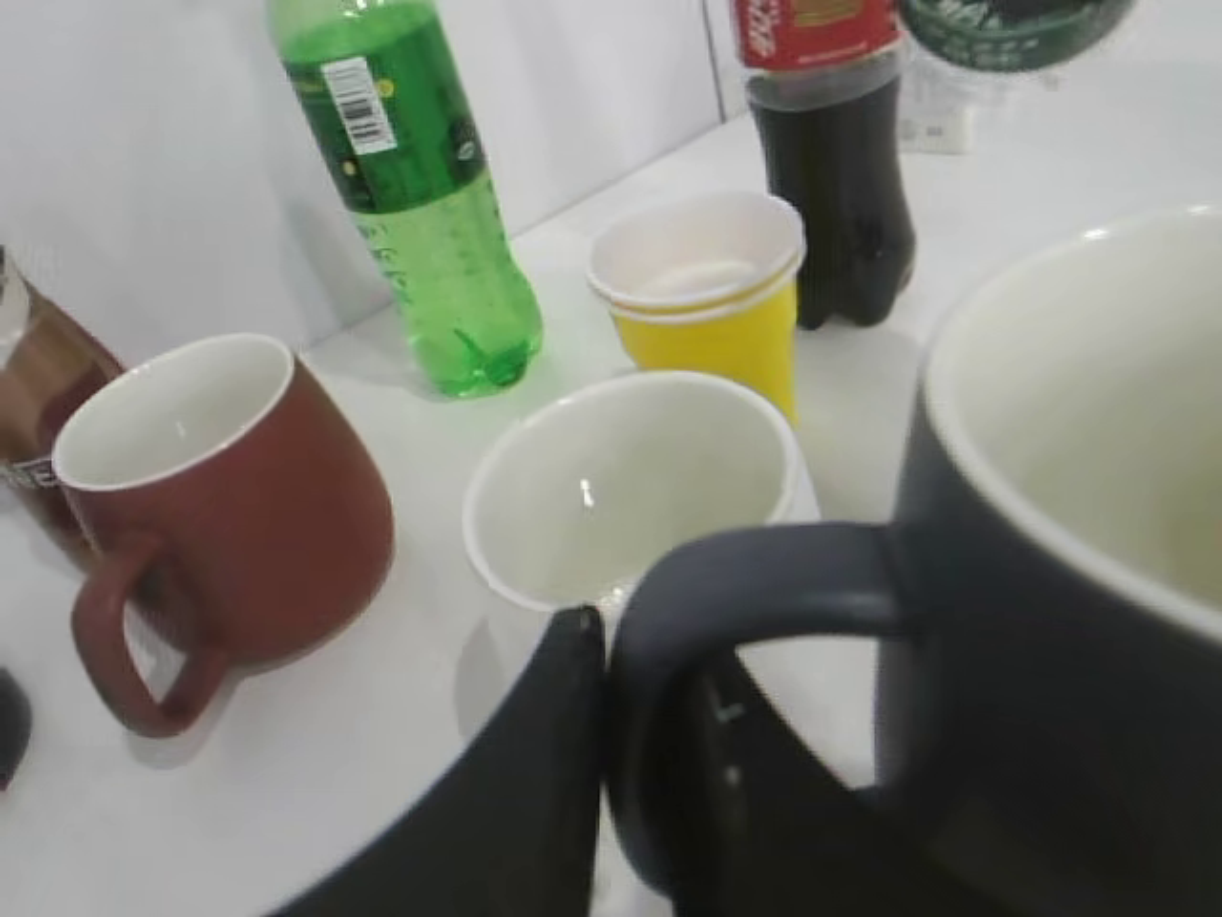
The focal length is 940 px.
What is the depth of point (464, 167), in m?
0.359
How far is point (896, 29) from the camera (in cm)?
32.4
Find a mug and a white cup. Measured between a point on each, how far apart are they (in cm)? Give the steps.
Mug: at (1068, 575), depth ≈ 6.8 cm
White cup: at (631, 490), depth ≈ 25.8 cm
Difference in the image plane ≈ 2.8 cm
Depth difference = 25.8 - 6.8 = 19.0 cm
Distance = √(difference in the image plane² + depth difference²) = √(2.8² + 19.0²) = 19.2 cm
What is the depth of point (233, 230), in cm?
44.3
